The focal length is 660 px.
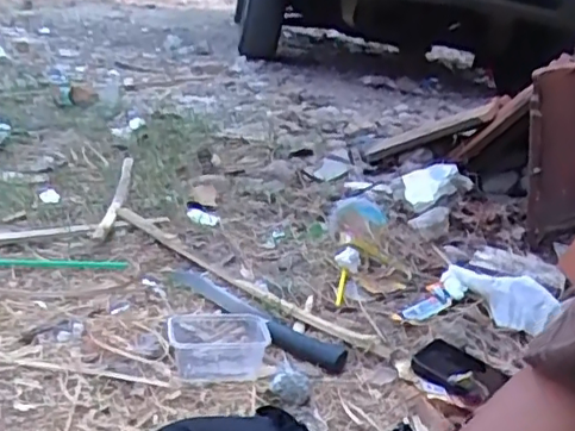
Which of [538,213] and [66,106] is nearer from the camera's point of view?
[538,213]

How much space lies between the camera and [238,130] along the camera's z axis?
5.333ft

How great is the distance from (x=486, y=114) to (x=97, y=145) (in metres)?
0.819

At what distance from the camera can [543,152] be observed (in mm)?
1118

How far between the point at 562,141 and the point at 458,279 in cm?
35.5

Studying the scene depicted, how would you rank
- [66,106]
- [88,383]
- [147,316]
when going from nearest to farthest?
[88,383]
[147,316]
[66,106]

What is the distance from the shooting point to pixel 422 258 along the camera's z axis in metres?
1.060

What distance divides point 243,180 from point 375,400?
67.6 centimetres

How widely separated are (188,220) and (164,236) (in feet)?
0.227

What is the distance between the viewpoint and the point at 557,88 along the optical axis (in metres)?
1.090

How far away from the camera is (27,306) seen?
30.37 inches

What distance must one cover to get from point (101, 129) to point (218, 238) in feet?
2.263

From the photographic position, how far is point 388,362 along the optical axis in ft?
2.431

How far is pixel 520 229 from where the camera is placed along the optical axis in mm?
1205

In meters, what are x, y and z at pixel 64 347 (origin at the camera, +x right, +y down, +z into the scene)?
(-0.238, 0.141, 0.703)

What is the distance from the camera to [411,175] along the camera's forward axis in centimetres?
128.8

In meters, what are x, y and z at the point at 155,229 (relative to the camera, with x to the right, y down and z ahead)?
(-0.202, 0.021, 1.008)

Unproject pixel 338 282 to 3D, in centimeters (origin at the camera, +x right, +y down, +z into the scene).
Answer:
(7.1, 9.3, 91.9)

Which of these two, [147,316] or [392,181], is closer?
[147,316]

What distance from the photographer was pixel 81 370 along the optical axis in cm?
66.7

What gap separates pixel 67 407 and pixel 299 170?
81.6 cm

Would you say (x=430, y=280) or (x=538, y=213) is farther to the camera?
(x=538, y=213)

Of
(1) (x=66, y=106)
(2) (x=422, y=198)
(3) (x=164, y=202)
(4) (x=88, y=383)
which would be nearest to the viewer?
(4) (x=88, y=383)
